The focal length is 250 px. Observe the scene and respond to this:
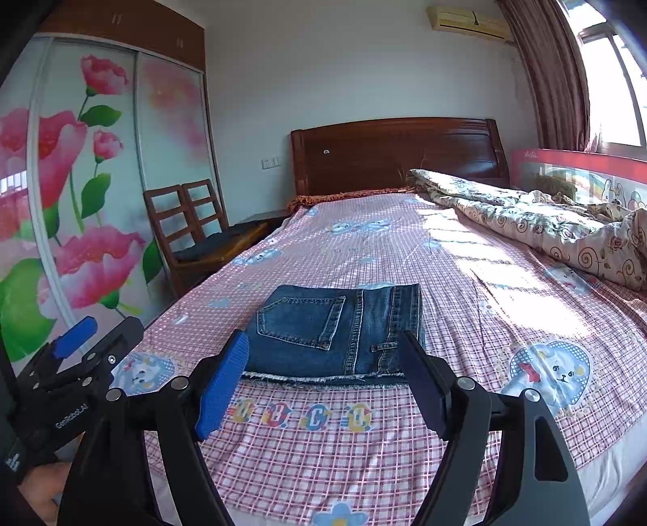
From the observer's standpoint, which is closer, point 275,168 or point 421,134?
point 421,134

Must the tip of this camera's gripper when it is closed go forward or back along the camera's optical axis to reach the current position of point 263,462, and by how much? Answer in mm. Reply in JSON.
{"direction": "forward", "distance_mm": 66}

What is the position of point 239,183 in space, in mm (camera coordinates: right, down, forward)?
(-766, -787, 2063)

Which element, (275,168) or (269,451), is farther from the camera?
(275,168)

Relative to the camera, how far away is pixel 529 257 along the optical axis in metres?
0.506

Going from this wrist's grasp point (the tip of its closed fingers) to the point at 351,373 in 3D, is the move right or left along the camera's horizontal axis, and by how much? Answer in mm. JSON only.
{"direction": "right", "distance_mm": 30}

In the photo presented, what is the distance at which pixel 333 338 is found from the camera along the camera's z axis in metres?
0.338

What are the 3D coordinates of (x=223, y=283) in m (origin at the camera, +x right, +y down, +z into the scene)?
(-0.284, 0.035, 0.663)

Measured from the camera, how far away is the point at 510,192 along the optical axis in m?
1.064

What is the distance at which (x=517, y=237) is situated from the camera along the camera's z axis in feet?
2.002

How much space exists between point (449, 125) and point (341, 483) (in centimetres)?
218.6

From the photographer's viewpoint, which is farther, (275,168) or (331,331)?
(275,168)

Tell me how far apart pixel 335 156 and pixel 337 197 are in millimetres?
544

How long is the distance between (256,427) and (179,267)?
1105 millimetres

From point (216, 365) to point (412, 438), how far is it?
219 millimetres

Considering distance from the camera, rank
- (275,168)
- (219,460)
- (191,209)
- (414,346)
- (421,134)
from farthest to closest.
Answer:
(275,168)
(421,134)
(191,209)
(219,460)
(414,346)

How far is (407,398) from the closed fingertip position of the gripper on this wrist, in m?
0.190

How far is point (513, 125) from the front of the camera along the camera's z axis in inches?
56.69

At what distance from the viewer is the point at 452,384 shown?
7.5 centimetres

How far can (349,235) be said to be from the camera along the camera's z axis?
93.6 centimetres

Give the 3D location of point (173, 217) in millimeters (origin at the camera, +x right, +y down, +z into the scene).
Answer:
(-920, -331, 1297)

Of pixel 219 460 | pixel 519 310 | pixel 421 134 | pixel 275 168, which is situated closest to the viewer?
pixel 219 460

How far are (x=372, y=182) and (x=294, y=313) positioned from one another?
5.330ft

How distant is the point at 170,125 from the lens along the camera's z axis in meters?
1.380

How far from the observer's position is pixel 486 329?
326 mm

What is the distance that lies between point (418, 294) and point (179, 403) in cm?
35.6

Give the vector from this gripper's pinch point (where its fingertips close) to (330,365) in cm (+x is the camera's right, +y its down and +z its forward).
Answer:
(0.6, 7.7, 15.6)
